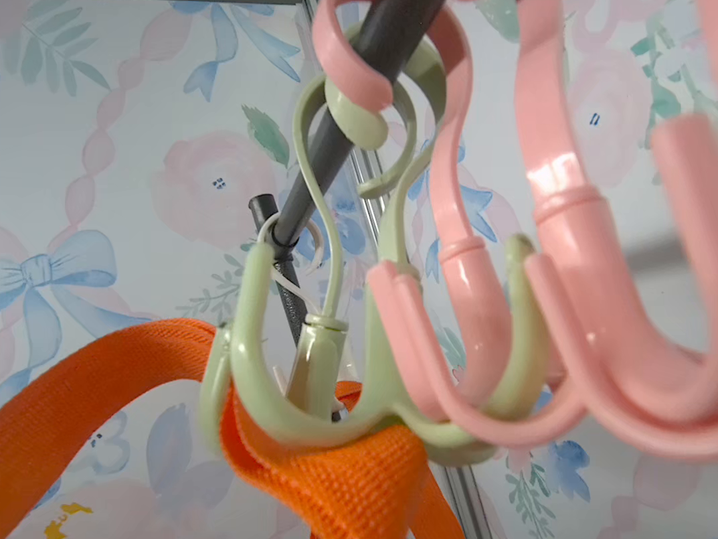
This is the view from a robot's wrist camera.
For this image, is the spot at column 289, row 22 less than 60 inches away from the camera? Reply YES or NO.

YES

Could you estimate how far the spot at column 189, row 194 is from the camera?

Somewhere near 58.6 centimetres.

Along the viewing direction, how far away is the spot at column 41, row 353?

50.1 centimetres.

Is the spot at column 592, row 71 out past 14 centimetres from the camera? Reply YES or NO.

YES

